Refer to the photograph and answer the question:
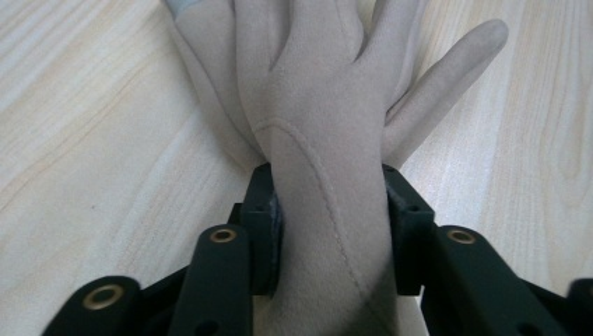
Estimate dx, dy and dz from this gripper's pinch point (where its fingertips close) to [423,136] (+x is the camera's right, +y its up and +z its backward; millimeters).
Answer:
(40, 20, -5)

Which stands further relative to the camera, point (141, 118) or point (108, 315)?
point (141, 118)

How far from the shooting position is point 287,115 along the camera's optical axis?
0.086 meters

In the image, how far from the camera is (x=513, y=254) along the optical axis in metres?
0.121

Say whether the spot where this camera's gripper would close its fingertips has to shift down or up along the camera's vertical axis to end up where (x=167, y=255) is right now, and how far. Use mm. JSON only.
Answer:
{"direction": "down", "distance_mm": 23}

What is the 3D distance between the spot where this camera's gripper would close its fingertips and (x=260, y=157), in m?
0.028

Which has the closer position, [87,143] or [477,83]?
[87,143]

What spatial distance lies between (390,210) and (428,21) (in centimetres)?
12.2

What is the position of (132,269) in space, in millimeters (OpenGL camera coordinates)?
(-56, -35, -103)

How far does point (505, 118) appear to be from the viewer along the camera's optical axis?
0.465 feet

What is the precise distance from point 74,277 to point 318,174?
0.089 meters

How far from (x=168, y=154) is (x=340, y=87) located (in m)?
0.071

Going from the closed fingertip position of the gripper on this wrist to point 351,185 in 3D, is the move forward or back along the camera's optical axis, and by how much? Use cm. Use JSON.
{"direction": "back", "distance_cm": 3.4}

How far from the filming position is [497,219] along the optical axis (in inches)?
4.92

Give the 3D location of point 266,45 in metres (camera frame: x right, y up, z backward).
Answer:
(-0.010, 0.040, -0.100)

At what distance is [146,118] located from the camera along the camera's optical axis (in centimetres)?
12.1

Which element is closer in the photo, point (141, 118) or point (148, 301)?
point (148, 301)

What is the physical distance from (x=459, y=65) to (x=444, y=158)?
0.040 metres

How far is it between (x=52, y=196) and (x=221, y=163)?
6.1cm

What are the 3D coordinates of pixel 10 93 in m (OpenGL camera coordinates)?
(-0.111, 0.029, -0.117)

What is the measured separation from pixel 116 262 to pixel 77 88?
72 millimetres

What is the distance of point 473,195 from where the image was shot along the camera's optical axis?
0.127 metres

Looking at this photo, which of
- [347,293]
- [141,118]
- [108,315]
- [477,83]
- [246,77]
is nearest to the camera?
[108,315]

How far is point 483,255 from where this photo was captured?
64 millimetres

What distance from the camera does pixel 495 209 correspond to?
127mm

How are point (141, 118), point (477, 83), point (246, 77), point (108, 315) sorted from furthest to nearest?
1. point (477, 83)
2. point (141, 118)
3. point (246, 77)
4. point (108, 315)

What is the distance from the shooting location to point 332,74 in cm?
9.1
